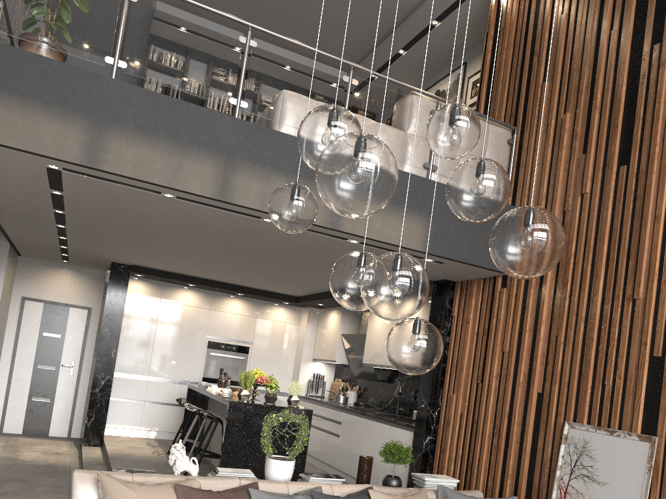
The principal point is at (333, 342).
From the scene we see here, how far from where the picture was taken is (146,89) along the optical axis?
3746 mm

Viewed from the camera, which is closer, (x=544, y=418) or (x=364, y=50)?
(x=544, y=418)

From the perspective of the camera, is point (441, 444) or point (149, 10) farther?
point (441, 444)

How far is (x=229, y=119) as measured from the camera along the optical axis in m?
3.97

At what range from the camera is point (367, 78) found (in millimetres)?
8063

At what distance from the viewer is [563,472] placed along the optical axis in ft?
13.5

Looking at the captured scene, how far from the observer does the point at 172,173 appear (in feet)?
12.5

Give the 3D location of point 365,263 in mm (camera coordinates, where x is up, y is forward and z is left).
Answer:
(298, 2156, -122)

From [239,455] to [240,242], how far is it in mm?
2091

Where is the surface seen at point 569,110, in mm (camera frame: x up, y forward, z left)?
(1902, 4663, -1936)

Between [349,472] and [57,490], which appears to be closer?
[57,490]

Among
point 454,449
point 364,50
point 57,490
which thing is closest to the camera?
point 454,449

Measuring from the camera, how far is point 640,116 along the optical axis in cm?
402

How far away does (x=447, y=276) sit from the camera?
5.52 metres

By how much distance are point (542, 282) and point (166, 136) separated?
10.1 ft

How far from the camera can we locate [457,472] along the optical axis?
17.3 feet

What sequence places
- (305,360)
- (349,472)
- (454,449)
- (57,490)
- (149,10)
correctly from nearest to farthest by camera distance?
(149,10)
(454,449)
(57,490)
(349,472)
(305,360)

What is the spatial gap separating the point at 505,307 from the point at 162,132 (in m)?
3.12

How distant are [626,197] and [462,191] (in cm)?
261

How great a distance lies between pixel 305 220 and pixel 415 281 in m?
0.49

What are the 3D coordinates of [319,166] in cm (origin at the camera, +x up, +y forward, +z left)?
(49, 158, 4)

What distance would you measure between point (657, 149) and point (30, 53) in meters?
4.08

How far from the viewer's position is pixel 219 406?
7127 millimetres
